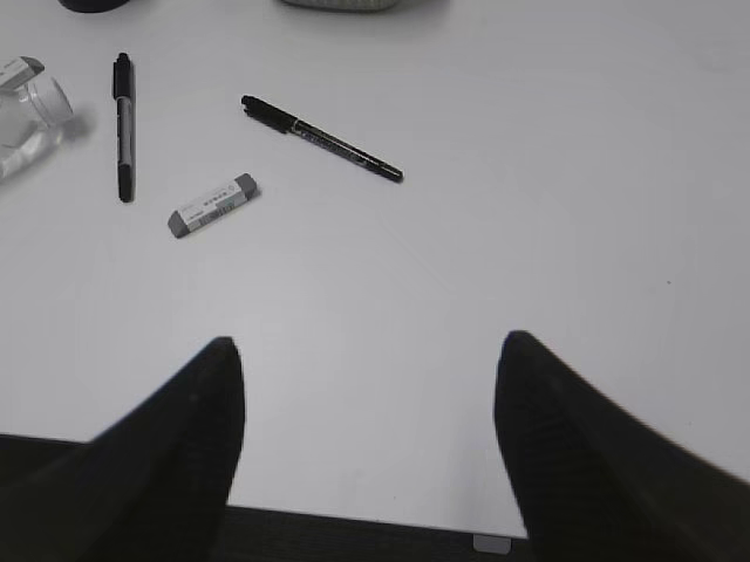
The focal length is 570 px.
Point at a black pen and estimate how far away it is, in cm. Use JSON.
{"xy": [259, 110], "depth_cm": 43.1}
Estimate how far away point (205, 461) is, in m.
0.097
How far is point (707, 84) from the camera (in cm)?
44.3
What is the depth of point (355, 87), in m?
0.450
